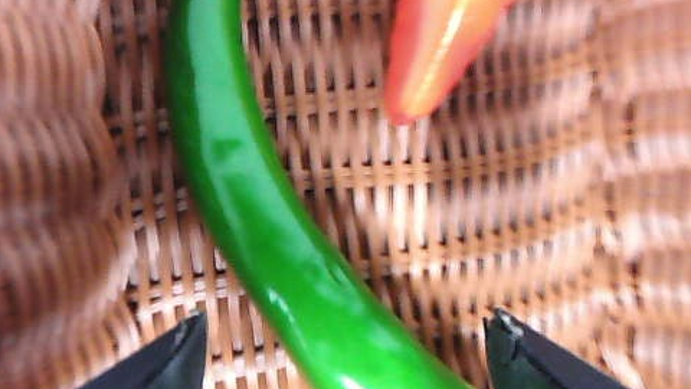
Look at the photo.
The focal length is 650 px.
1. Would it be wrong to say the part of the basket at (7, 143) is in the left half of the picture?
no
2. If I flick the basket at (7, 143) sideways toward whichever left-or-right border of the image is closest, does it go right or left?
left
